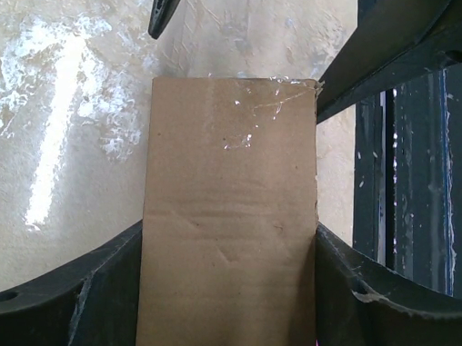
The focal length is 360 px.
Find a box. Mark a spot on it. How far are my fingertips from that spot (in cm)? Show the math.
Where the fingertips would meet: pixel (230, 227), depth ≈ 14.8 cm
Box: pixel (227, 222), depth ≈ 12.4 cm
Forward = object depth - fingertip depth = 12.4 - 14.8 = -2.4 cm
Right of the fingertips ≈ 0.0 cm
Down from the fingertips ≈ -0.6 cm
Total distance = √(forward² + right² + down²) = √((-2.4)² + 0.0² + (-0.6)²) = 2.5 cm
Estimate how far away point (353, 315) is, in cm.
8.3
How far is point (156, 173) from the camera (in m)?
0.124
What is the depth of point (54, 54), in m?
0.215
